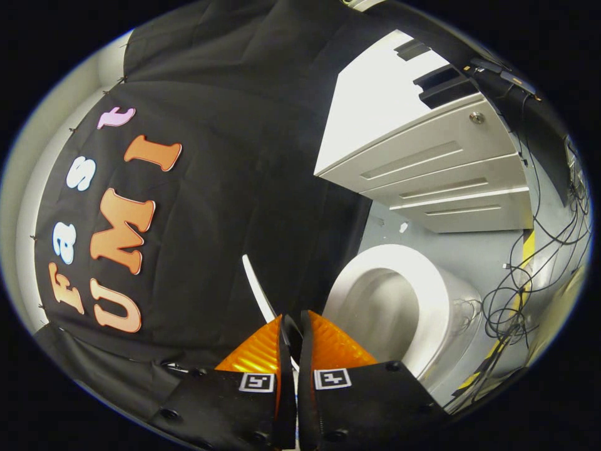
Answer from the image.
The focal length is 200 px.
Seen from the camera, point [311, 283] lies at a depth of 100.2 centimeters.
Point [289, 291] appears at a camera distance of 95.6 centimeters.
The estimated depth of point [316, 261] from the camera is 101.0 centimeters.
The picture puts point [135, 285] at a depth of 66.5 centimeters.
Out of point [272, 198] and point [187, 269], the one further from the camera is point [272, 198].
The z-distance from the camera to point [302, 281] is 98.2 centimeters.
